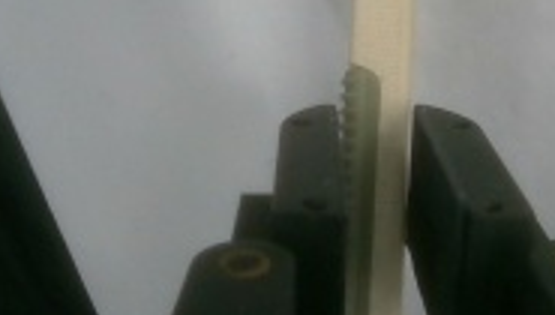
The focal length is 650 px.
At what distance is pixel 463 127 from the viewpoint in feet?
0.29

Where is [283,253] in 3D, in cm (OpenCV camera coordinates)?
(0.1, 1.0, 7.1)

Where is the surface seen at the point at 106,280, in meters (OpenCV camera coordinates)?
(-0.039, 0.028, 0.155)

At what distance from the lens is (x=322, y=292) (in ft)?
0.24

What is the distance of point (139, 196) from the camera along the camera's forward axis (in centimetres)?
15.3

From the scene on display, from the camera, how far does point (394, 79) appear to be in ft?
0.30

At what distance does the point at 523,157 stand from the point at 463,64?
0.079 ft

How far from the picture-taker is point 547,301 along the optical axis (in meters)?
0.06

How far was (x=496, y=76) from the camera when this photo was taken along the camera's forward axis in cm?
14.0

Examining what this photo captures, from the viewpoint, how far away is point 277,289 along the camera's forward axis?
0.216 ft

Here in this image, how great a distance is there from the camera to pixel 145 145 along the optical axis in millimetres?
153

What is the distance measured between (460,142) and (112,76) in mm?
95

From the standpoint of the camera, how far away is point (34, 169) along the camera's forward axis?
15.9 centimetres

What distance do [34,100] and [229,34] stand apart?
50mm

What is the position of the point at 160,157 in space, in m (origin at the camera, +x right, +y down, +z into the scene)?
(-0.027, 0.000, 0.153)

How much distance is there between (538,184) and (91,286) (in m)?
0.10

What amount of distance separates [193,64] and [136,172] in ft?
0.09
